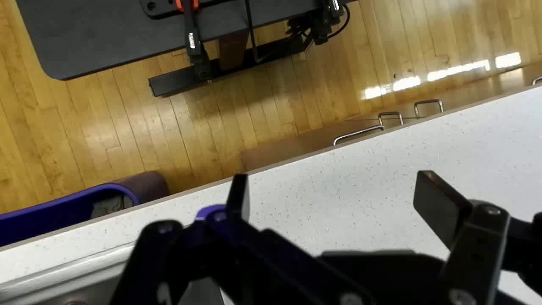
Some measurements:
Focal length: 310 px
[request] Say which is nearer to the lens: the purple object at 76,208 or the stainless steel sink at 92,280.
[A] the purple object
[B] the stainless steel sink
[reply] [B]
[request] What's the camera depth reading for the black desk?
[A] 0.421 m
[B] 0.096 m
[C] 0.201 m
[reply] [A]
